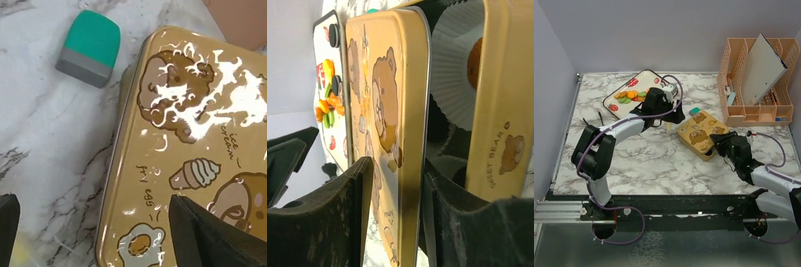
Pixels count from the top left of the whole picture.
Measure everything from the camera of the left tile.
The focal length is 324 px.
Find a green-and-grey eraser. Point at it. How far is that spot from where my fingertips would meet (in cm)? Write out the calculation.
Where the fingertips would meet: at (92, 203), depth ≈ 14.9 cm
Green-and-grey eraser: at (88, 47), depth ≈ 25.0 cm
Ahead = object depth - fingertip depth = 25.0 - 14.9 = 10.1 cm
Right of the fingertips ≈ -0.8 cm
Down from the fingertips ≈ -10.8 cm
Straight-line distance = √(ahead² + right² + down²) = √(10.1² + (-0.8)² + (-10.8)²) = 14.8 cm
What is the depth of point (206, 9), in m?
0.32
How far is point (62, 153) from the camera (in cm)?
25.6
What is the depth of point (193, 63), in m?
0.23
